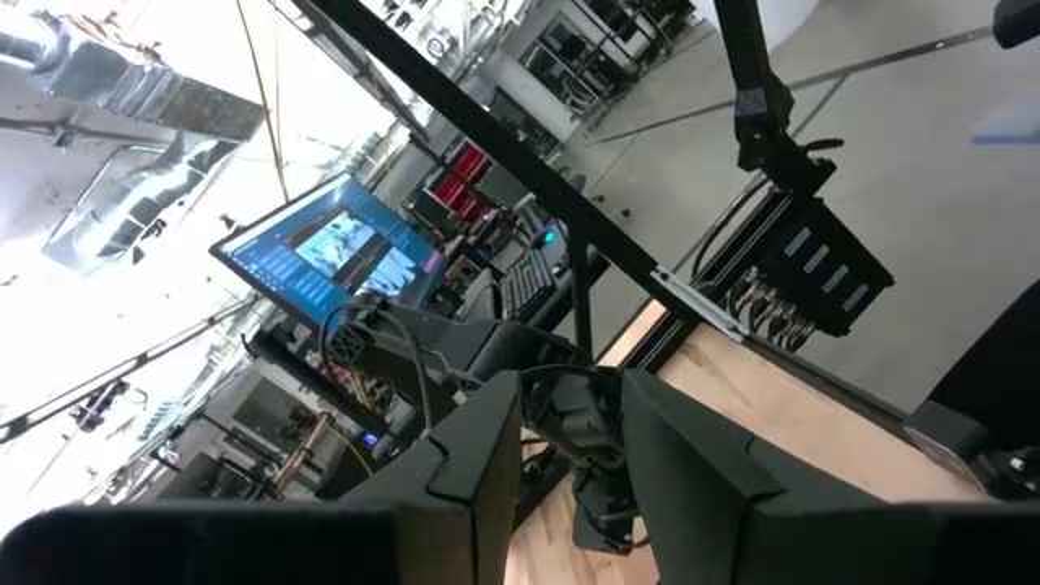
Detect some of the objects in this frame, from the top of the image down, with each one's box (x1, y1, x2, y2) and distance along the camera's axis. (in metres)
black metal frame: [294, 0, 900, 522], 0.691 m
silver air duct: [70, 132, 237, 263], 3.602 m
computer monitor: [210, 174, 445, 327], 1.310 m
black power supply box: [754, 198, 894, 336], 0.731 m

